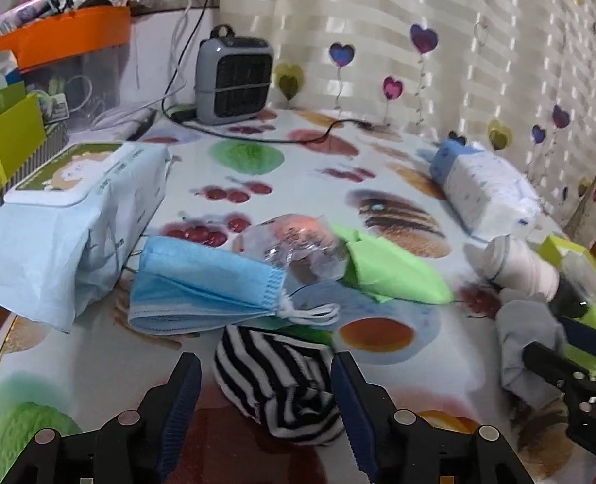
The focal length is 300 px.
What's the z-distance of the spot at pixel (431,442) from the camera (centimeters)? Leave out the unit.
6.0

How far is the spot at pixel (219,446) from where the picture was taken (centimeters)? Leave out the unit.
10.9

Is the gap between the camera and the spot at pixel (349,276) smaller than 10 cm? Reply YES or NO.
NO

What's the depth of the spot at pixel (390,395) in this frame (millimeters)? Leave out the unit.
142

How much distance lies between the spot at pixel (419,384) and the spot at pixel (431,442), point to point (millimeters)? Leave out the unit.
101

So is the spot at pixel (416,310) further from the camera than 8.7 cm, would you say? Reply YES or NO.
YES

